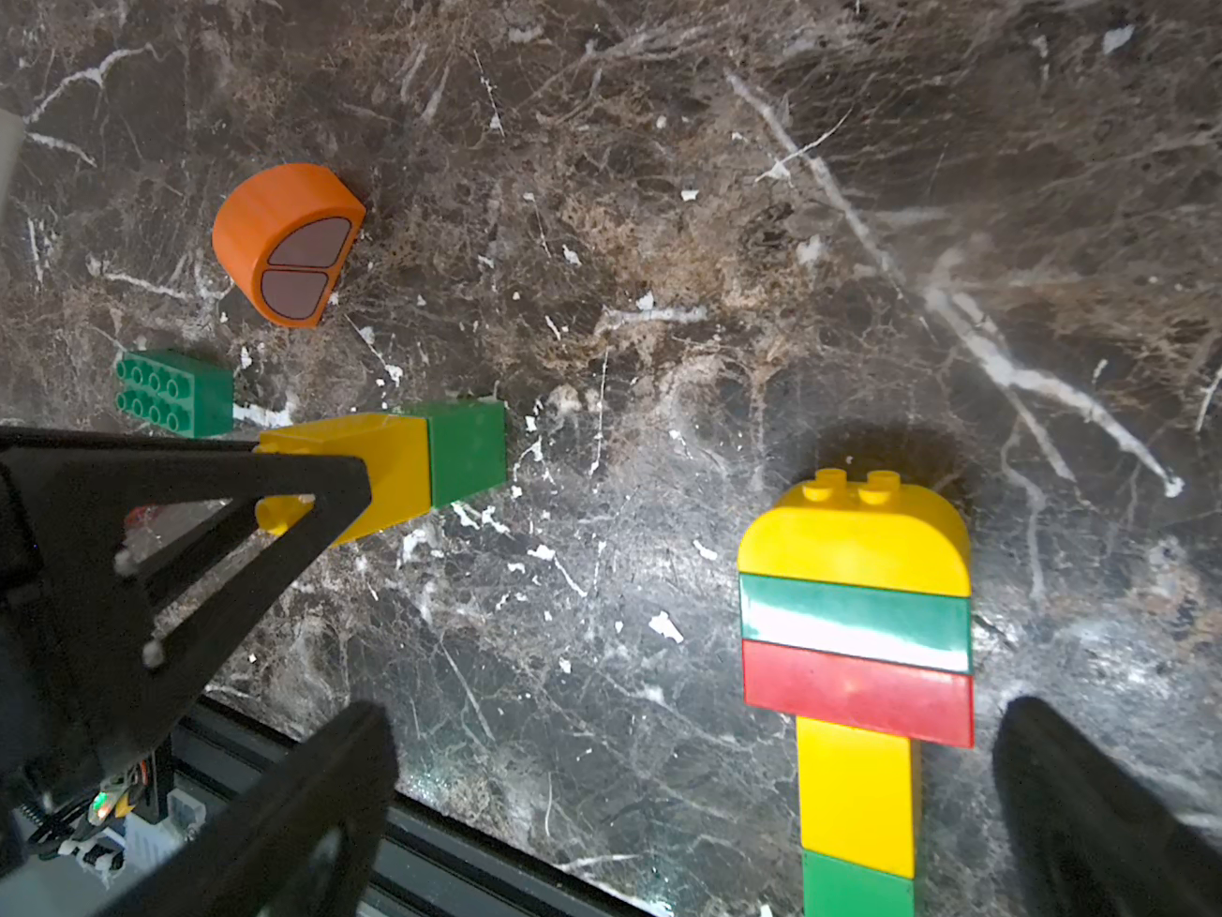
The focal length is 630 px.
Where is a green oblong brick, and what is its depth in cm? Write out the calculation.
Pixel: (913, 629)
Edge pixels: (741, 610), (970, 636)
Size in pixels = sqrt((970 - 741)^2 + (636 - 610)^2) = 230 px
True size ≈ 6.2 cm
Distance = focal length * true size / size in pixels = 630 * 6.2 / 230 = 17.0 cm
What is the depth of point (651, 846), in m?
0.248
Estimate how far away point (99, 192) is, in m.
0.370
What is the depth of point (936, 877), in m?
0.203
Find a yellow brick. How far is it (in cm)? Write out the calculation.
Pixel: (856, 766)
Edge pixels: (852, 861), (859, 729)
Size in pixels = sqrt((859 - 852)^2 + (861 - 729)^2) = 132 px
True size ≈ 3.7 cm
Distance = focal length * true size / size in pixels = 630 * 3.7 / 132 = 17.7 cm
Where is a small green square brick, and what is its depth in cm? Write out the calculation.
Pixel: (856, 899)
Edge pixels: (804, 895), (914, 895)
Size in pixels = 914 - 804 = 110 px
True size ≈ 3.2 cm
Distance = focal length * true size / size in pixels = 630 * 3.2 / 110 = 18.3 cm
